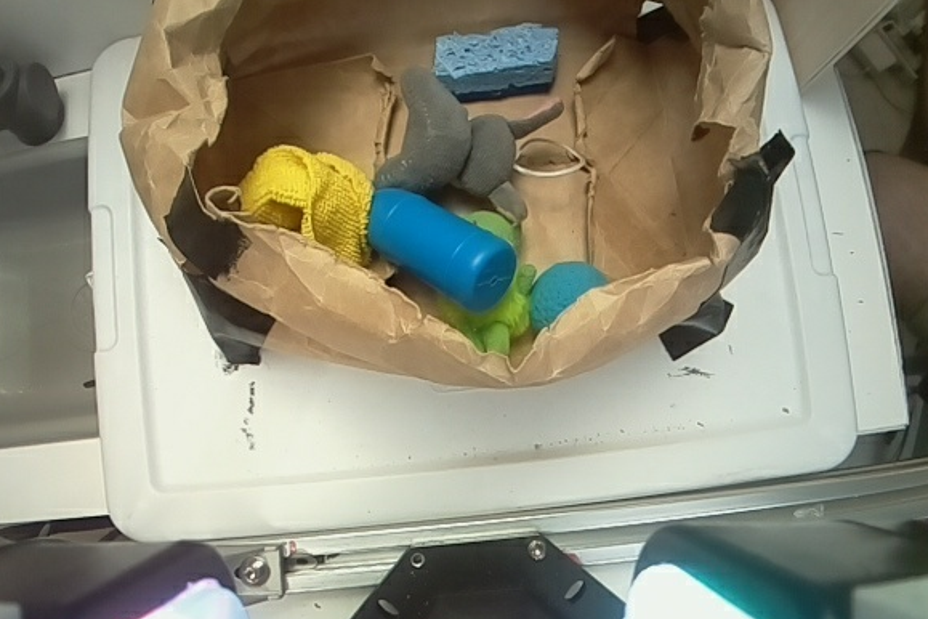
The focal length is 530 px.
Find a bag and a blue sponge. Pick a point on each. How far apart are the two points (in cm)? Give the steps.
Bag: at (411, 339), depth ≈ 15.5 cm
Blue sponge: at (496, 58), depth ≈ 26.7 cm
Difference in the image plane ≈ 16.2 cm
Depth difference = 26.7 - 15.5 = 11.2 cm
Total distance = √(difference in the image plane² + depth difference²) = √(16.2² + 11.2²) = 19.7 cm
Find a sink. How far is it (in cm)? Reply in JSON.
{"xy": [10, 316], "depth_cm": 33.1}
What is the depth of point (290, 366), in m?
0.280
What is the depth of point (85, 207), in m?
0.324
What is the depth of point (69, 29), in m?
0.287
